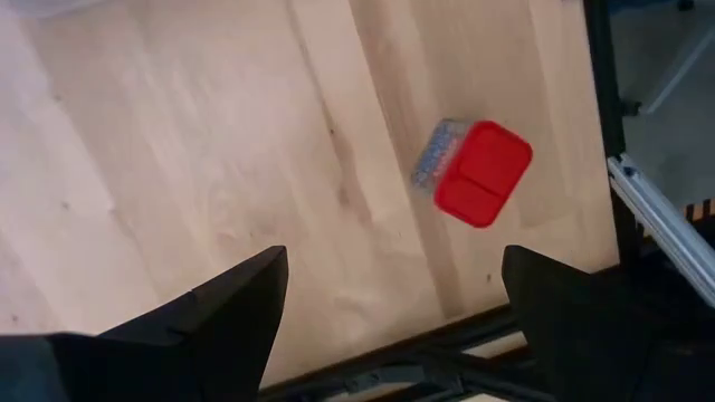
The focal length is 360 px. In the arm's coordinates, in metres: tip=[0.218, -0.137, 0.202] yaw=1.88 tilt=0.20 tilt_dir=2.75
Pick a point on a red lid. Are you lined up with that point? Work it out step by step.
Red lid: at (487, 166)
Where the gripper would land: (341, 180)
Offset right in the picture ≈ 0.088 m
Offset up in the picture ≈ 0.018 m
Picture right, in the arm's axes = (cos(yaw), sin(yaw)) = (cos(1.88), sin(1.88)) = (-0.304, 0.953)
Picture up, in the arm's axes = (-sin(yaw), cos(yaw)) = (-0.953, -0.304)
Move = offset right × picture right + offset up × picture up = 0.088 × (-0.304, 0.953) + 0.018 × (-0.953, -0.304) = (-0.044, 0.078) m
New position = tip + move = (0.218, -0.137) + (-0.044, 0.078) = (0.174, -0.059) m
Distance to move = √((-0.044)² + 0.078²) = 0.090 m
Lined up (within 0.02 m)? 0.090 ≥ 0.02, so no
